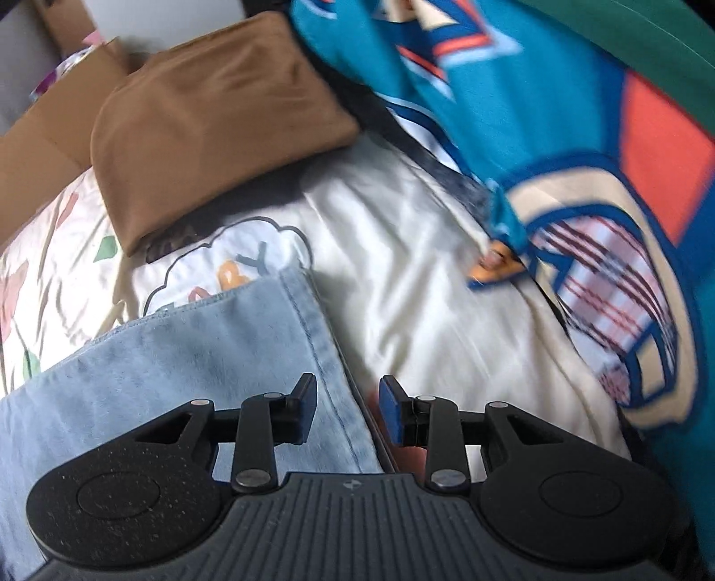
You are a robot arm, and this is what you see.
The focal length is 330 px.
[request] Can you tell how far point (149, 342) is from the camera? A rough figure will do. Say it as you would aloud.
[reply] Twenty-five centimetres
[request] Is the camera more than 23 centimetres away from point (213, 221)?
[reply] Yep
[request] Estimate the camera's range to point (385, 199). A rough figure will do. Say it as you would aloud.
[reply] Twenty-nine centimetres
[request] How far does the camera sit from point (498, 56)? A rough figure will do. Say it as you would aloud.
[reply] Thirteen centimetres
